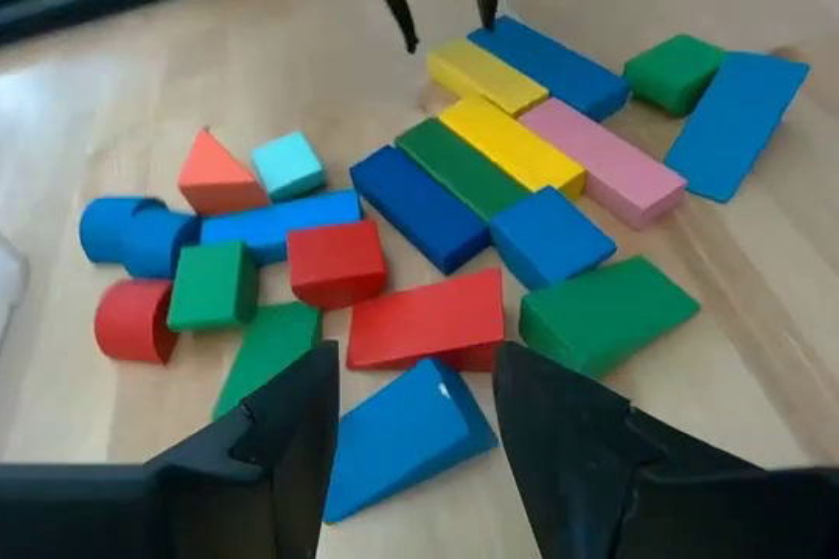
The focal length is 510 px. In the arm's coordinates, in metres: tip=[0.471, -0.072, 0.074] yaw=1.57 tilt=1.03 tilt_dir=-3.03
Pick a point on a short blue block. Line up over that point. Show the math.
Short blue block: pixel (417, 429)
Where the gripper would land: (436, 455)
Gap right in the image ≈ -0.005 m
Gap up in the image ≈ 0.009 m
Image right, in the arm's axes = (cos(yaw), sin(yaw)) = (cos(1.57), sin(1.57)) = (0.001, 1.000)
Image up, in the arm's axes = (-sin(yaw), cos(yaw)) = (-1.000, 0.001)
Move = gap right · image right + gap up · image up = -0.005 · (0.001, 1.000) + 0.009 · (-1.000, 0.001) = (-0.009, -0.005) m
New position = tip + move = (0.471, -0.072) + (-0.009, -0.005) = (0.462, -0.077) m
Length of the move = √((-0.009)² + (-0.005)²) = 0.010 m
Lined up to begin with (within 0.02 m)? 0.010 < 0.02, so yes
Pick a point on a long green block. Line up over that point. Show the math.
Long green block: pixel (592, 319)
Where the gripper would land: (436, 455)
Gap right in the image ≈ 0.055 m
Gap up in the image ≈ 0.040 m
Image right, in the arm's axes = (cos(yaw), sin(yaw)) = (cos(1.57), sin(1.57)) = (0.001, 1.000)
Image up, in the arm's axes = (-sin(yaw), cos(yaw)) = (-1.000, 0.001)
Move = gap right · image right + gap up · image up = 0.055 · (0.001, 1.000) + 0.040 · (-1.000, 0.001) = (-0.040, 0.055) m
New position = tip + move = (0.471, -0.072) + (-0.040, 0.055) = (0.431, -0.017) m
Length of the move = √((-0.040)² + 0.055²) = 0.068 m
Lined up to begin with (within 0.02 m)? 0.068 ≥ 0.02, so no
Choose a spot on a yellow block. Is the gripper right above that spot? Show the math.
Yellow block: pixel (468, 69)
Where the gripper would land: (436, 455)
Gap right in the image ≈ 0.033 m
Gap up in the image ≈ 0.197 m
Image right, in the arm's axes = (cos(yaw), sin(yaw)) = (cos(1.57), sin(1.57)) = (0.001, 1.000)
Image up, in the arm's axes = (-sin(yaw), cos(yaw)) = (-1.000, 0.001)
Move = gap right · image right + gap up · image up = 0.033 · (0.001, 1.000) + 0.197 · (-1.000, 0.001) = (-0.197, 0.033) m
New position = tip + move = (0.471, -0.072) + (-0.197, 0.033) = (0.274, -0.039) m
Length of the move = √((-0.197)² + 0.033²) = 0.200 m
Lined up (within 0.02 m)? 0.200 ≥ 0.02, so no
